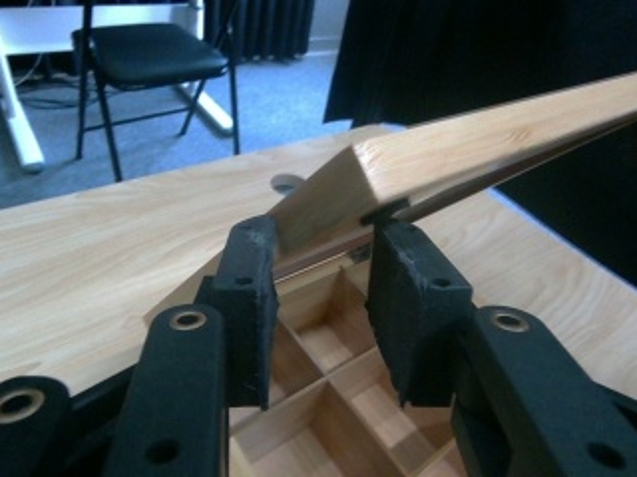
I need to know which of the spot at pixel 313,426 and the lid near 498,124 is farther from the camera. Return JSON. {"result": "spot at pixel 313,426"}
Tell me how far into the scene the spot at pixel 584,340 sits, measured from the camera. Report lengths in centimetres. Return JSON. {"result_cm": 44.3}
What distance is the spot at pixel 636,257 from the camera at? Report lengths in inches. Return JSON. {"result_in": 43.2}
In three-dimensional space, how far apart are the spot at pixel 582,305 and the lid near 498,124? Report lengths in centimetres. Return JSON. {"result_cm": 44.5}
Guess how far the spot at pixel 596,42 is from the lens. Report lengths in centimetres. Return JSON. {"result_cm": 104.9}
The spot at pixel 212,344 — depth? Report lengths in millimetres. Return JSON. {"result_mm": 62}
